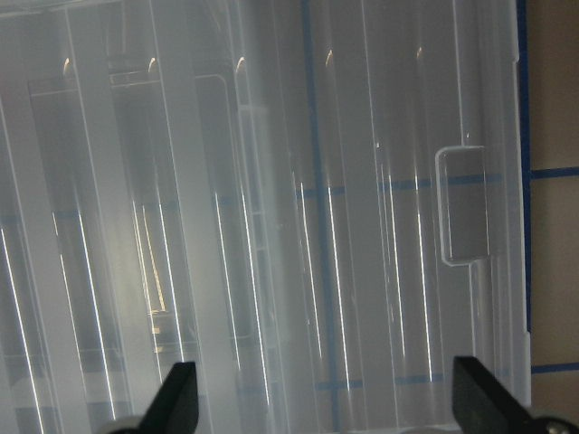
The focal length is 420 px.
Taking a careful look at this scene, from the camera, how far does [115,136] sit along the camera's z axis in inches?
18.72

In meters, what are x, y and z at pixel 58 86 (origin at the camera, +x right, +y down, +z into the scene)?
(-0.261, -0.146, 0.469)

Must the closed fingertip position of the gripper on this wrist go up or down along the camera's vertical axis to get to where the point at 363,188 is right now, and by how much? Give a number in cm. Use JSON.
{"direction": "up", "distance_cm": 9.1}

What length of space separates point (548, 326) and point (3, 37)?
716 mm

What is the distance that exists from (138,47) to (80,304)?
30.6 cm

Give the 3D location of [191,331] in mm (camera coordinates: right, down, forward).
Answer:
(-120, 138, 507)

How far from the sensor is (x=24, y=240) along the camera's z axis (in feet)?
1.622

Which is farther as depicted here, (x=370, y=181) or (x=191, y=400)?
(x=370, y=181)

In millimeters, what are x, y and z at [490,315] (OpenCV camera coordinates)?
(241, 119, 508)

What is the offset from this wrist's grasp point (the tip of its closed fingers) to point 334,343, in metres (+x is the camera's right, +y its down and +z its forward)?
(0.041, 0.096, 0.354)

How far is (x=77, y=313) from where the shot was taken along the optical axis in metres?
0.503

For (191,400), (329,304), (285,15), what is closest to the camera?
(191,400)

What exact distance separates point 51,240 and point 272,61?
33.0 cm

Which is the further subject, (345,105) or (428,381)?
(428,381)

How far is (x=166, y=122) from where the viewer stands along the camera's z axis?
0.475 meters

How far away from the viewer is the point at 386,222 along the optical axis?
494 mm

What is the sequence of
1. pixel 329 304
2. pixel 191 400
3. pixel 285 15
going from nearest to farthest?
1. pixel 191 400
2. pixel 285 15
3. pixel 329 304

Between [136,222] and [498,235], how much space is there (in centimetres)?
42.5

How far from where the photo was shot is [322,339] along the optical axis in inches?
20.20

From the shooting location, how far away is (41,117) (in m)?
0.474

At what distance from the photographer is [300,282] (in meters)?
0.504

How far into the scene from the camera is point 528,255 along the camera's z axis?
49.7 cm

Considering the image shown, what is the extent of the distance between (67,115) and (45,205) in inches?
4.23

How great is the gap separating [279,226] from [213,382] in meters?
0.210

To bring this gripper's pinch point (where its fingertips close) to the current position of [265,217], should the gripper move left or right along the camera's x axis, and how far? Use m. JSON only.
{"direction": "left", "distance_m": 0.042}

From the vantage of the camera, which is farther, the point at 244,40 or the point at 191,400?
the point at 244,40

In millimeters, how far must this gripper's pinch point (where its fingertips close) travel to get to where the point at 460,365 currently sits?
50
